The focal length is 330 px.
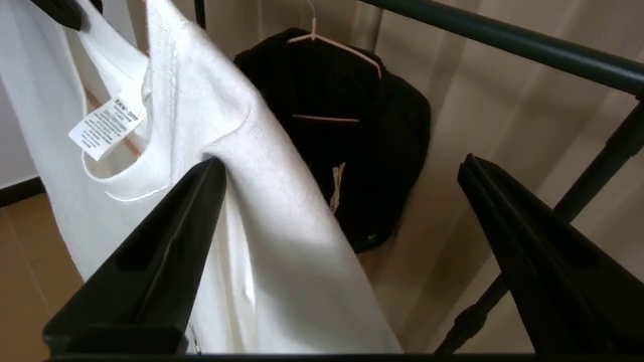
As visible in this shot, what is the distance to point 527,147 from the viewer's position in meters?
0.54

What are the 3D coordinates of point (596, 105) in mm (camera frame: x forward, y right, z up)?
(449, 388, 110)

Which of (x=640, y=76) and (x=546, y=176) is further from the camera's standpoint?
(x=546, y=176)

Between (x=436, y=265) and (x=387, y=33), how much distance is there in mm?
580

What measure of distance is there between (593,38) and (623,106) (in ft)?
0.32

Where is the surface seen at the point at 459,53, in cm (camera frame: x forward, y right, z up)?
(56.7, 24.6, 22.8)

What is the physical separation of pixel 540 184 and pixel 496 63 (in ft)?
0.71

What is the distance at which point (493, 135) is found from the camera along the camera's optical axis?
576 mm

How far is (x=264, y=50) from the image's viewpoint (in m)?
0.48

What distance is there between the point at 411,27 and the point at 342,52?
0.19 metres

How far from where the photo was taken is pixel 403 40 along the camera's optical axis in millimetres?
635

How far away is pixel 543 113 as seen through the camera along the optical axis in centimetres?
50.2

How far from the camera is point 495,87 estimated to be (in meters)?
0.54

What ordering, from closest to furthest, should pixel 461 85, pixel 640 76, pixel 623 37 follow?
pixel 640 76
pixel 623 37
pixel 461 85

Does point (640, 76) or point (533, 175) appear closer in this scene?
point (640, 76)

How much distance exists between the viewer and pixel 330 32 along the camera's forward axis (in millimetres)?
761

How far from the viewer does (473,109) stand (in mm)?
583

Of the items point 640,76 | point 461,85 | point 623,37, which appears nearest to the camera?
point 640,76

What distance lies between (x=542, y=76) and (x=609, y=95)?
8.6 centimetres

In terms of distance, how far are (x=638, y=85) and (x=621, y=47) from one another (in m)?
0.24

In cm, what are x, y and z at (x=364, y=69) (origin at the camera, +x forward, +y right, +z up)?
(53.3, 7.4, 18.6)

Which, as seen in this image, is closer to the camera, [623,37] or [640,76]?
[640,76]

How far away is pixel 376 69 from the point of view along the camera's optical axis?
535 millimetres
